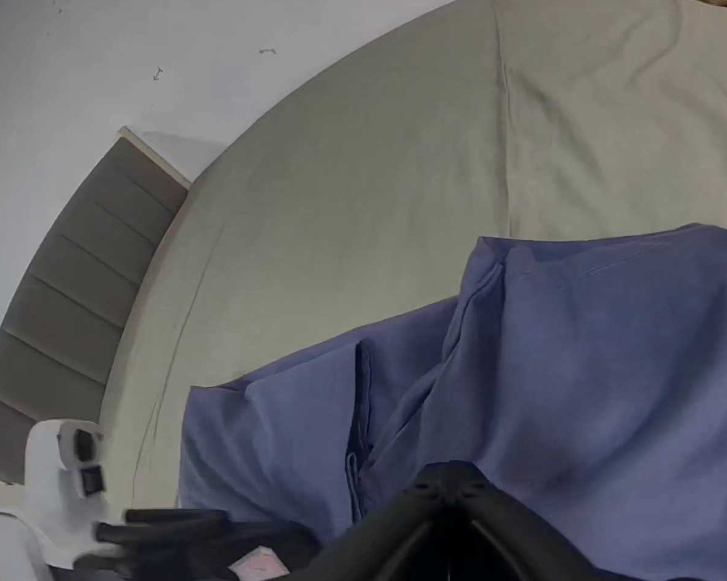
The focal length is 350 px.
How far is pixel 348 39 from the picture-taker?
34.51 inches

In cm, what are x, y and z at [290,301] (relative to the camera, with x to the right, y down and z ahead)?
(-7.0, 1.0, 33.2)

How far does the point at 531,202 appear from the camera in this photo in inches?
8.56

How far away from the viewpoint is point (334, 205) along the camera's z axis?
0.376 meters

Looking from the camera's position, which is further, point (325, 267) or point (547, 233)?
point (325, 267)

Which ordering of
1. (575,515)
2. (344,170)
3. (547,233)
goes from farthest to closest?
(344,170), (547,233), (575,515)

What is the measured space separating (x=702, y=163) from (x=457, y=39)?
1.640 ft

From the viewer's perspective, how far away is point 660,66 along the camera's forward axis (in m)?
0.207

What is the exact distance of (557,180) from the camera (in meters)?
0.214

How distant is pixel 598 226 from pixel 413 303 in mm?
133

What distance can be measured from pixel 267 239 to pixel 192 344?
0.173 m

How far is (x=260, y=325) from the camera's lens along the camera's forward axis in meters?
0.347

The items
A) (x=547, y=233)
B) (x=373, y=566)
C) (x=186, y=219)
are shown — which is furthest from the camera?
(x=186, y=219)

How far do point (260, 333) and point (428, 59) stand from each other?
49.1cm

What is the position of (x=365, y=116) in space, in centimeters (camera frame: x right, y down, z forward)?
(-0.8, -25.8, 47.9)

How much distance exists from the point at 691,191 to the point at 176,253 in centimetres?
89.7

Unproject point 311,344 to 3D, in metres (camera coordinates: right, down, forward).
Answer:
(-0.044, 0.043, 0.283)

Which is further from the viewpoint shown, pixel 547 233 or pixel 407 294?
pixel 407 294

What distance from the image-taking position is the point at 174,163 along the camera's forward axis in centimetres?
121.1

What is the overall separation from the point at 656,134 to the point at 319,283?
1.020ft

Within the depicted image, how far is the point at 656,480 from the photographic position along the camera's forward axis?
8.3 cm

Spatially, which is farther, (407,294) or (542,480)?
(407,294)

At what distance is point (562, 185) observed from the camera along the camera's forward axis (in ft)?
0.685
